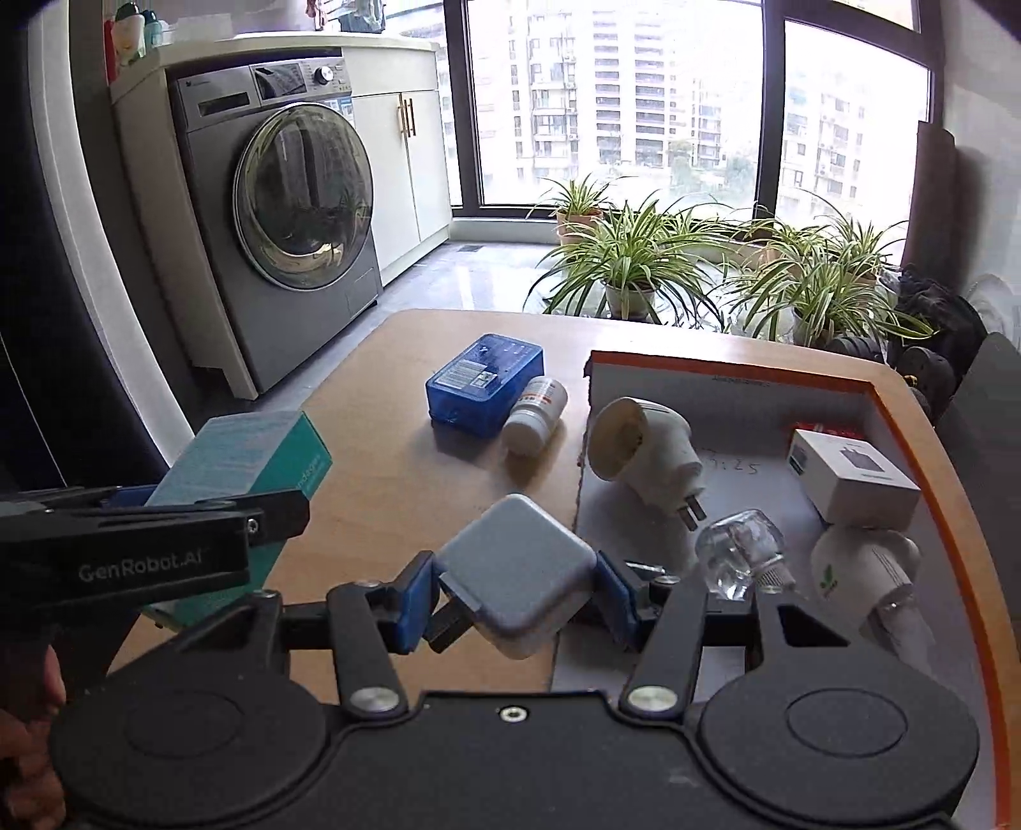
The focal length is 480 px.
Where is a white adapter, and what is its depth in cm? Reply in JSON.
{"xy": [639, 442], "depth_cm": 25.8}
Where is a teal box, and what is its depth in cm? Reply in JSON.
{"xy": [246, 453], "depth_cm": 16.7}
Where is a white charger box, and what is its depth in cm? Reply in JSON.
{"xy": [856, 488], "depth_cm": 19.1}
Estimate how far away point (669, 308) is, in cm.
116.1
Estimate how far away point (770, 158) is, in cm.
131.6
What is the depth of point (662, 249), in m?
1.115
